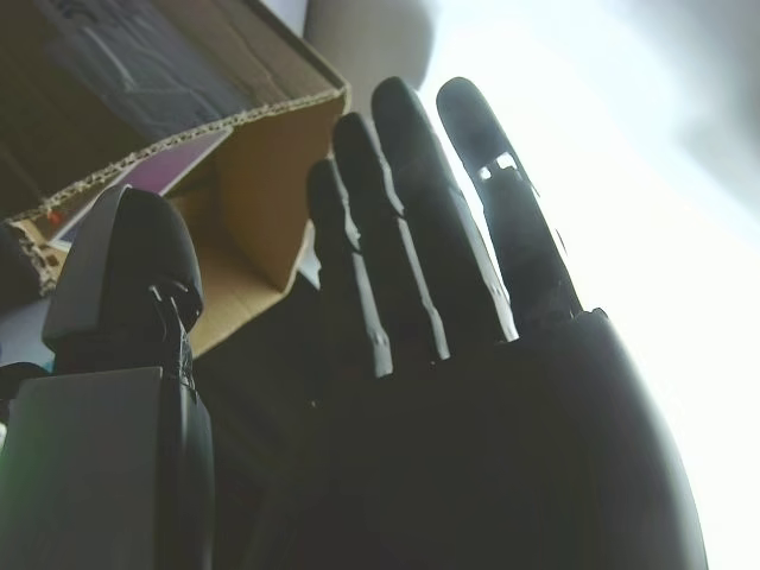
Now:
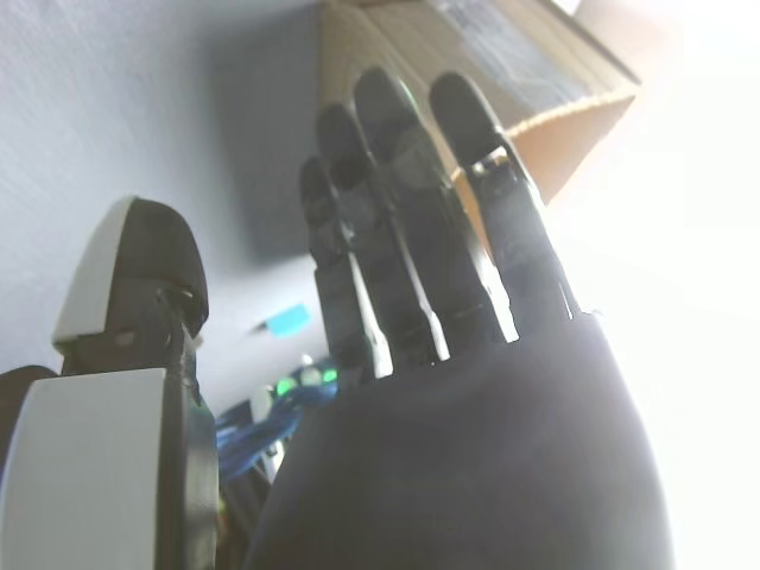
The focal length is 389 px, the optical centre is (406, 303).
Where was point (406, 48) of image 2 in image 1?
out of view
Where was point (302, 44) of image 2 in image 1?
out of view
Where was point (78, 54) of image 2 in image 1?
out of view
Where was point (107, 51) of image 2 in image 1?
out of view
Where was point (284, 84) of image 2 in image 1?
out of view
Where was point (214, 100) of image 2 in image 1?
out of view
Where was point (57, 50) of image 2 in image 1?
out of view
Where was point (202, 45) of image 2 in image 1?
out of view
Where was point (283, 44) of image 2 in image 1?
out of view
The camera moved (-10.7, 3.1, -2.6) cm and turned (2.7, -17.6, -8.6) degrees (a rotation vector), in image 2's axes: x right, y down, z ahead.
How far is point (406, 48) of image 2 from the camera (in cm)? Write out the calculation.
In image 1: out of view, so can't triangulate
Estimated depth ~ 21.5 cm
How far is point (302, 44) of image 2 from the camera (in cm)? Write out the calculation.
In image 1: out of view, so can't triangulate
Estimated depth ~ 23.5 cm
